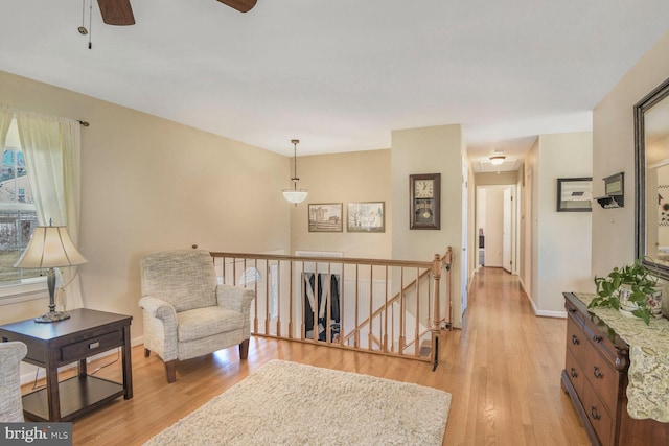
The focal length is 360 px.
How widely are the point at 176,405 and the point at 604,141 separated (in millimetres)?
4204

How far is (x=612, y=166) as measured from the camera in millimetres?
3045

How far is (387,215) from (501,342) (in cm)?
273

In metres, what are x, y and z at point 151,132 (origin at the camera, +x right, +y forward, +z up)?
(-2.00, 3.88, 0.99)

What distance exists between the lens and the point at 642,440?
1.61 meters

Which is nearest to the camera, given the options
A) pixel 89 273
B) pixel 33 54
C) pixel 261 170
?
pixel 33 54

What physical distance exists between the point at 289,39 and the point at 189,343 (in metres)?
2.43

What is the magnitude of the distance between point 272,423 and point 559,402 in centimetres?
204

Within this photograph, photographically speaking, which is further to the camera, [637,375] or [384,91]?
[384,91]

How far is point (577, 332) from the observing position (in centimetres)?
241

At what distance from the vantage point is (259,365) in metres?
3.19

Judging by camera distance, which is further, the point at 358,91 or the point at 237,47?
the point at 358,91

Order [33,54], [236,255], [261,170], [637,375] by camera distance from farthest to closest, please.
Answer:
[261,170] → [236,255] → [33,54] → [637,375]

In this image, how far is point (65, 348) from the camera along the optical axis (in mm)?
2230

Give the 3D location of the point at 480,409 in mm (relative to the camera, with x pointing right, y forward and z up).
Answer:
(1009, 2459, -1294)

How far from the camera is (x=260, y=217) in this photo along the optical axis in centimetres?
580

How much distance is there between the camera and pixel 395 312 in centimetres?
520

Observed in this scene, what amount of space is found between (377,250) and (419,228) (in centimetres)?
153

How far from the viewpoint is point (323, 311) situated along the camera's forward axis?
688cm

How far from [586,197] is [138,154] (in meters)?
5.47

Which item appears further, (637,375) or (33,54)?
(33,54)

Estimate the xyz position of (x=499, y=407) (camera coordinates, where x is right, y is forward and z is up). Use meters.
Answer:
(1.15, 2.49, -1.30)

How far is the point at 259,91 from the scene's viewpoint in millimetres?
3160
